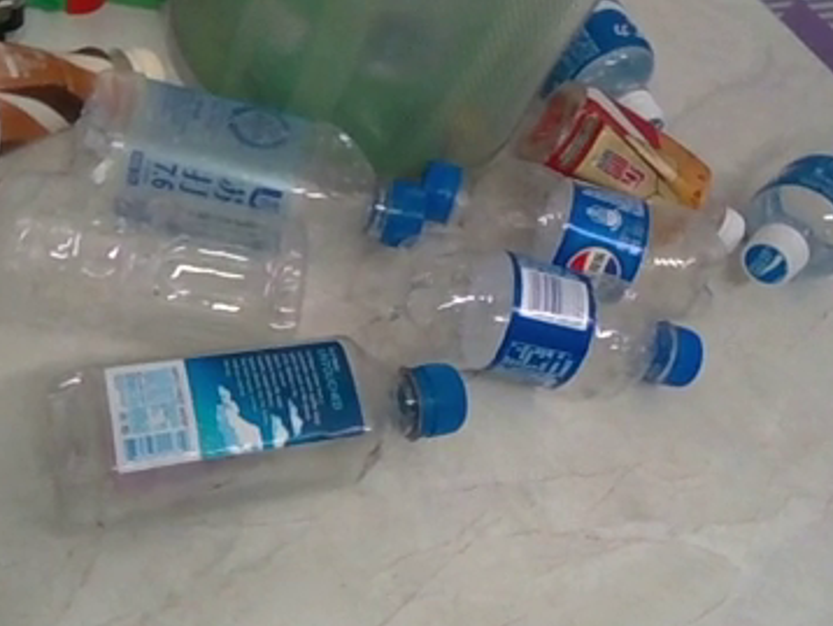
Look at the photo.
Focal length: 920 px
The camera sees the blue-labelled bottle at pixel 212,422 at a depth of 324 mm.
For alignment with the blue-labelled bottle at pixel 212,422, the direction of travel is left.
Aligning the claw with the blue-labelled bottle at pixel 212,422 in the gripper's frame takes 69 mm left and 125 mm down.
